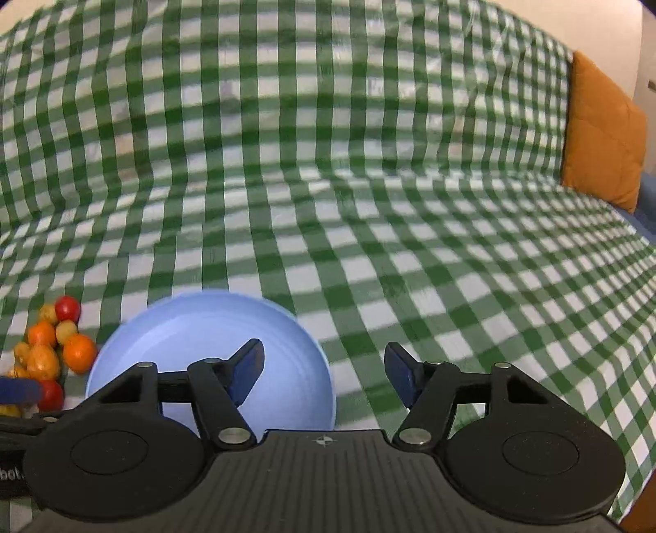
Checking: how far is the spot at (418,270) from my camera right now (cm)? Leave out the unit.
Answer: 35.5
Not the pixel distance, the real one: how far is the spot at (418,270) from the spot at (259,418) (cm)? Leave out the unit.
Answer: 24.3
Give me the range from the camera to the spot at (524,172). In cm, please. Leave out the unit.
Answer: 58.4
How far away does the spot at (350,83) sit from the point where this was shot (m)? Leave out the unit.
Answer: 0.421
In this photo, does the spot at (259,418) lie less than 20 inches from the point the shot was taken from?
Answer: Yes
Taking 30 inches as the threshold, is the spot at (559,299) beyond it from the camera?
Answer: No
